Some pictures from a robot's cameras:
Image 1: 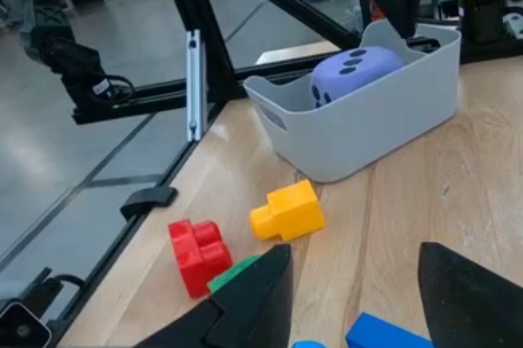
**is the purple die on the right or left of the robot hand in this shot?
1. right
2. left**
1.

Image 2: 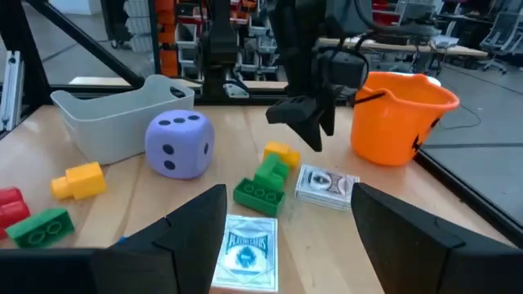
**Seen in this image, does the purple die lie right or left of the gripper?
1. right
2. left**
2.

